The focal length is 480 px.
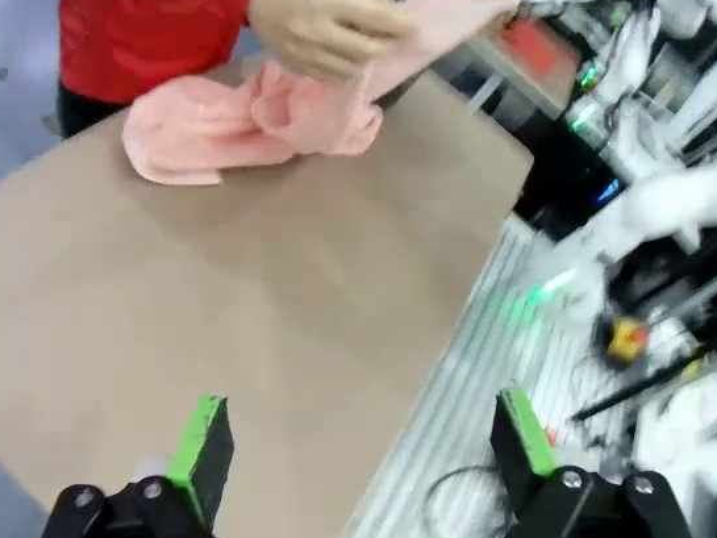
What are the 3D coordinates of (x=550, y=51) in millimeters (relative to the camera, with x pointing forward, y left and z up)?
(2232, -1022, 1161)

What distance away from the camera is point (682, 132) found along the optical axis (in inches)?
99.81

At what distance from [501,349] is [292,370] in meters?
0.525

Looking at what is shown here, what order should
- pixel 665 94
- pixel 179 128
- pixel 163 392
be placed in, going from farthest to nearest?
pixel 665 94, pixel 179 128, pixel 163 392

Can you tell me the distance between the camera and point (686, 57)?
3403 mm

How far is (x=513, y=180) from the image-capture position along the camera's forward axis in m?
1.033

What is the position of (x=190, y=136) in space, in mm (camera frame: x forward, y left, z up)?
(671, 254, 200)

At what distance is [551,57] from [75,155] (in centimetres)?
233.7

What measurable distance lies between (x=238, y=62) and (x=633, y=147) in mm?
1941

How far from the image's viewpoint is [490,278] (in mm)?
1032

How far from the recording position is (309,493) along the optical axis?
489mm

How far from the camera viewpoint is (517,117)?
208.0 cm

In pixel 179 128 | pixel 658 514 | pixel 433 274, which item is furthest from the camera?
pixel 433 274

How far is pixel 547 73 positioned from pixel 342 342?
6.278 feet

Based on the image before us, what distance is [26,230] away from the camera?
0.481 meters

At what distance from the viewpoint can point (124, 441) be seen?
431mm

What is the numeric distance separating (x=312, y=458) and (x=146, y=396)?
0.197 metres

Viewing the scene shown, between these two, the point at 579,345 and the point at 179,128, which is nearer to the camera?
the point at 179,128

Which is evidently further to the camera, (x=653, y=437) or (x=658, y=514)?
(x=653, y=437)

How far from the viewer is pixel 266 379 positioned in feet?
1.771

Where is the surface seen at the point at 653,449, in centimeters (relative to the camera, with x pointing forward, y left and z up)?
(87.6, -65.9, -40.4)

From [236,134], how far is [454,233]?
16.04 inches

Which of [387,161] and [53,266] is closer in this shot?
[53,266]
